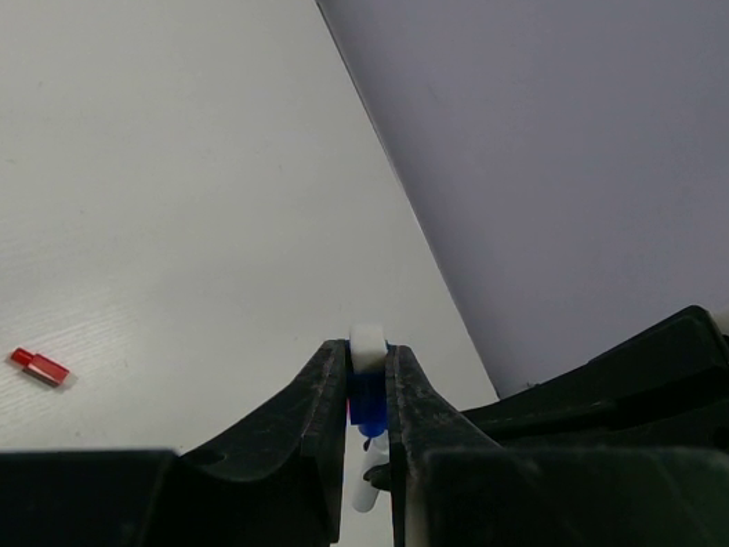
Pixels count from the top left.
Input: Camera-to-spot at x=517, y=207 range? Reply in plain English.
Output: Roughly 28.4 in from the viewpoint.
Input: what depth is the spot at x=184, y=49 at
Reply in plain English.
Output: Roughly 21.7 in from the viewpoint.
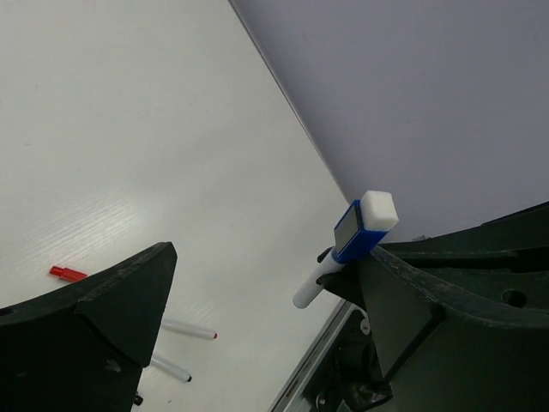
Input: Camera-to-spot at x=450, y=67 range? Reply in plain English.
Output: Roughly 21.8 in from the viewpoint.
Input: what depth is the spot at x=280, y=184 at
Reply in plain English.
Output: Roughly 24.1 in from the viewpoint.
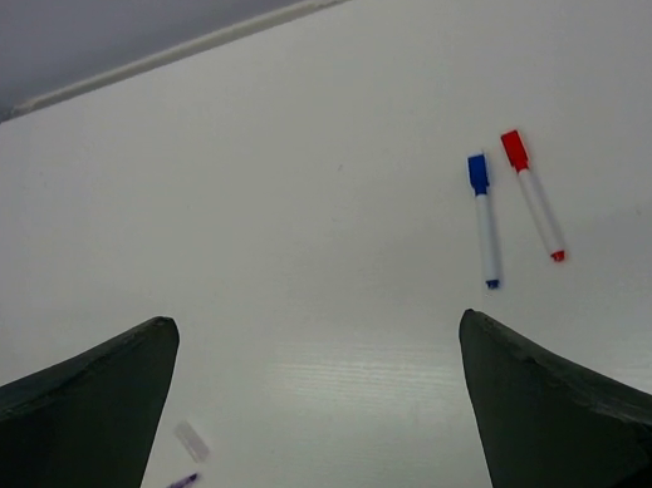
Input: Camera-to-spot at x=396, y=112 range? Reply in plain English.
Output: Roughly 17.5 in from the viewpoint.
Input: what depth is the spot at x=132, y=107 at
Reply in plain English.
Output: Roughly 25.7 in from the viewpoint.
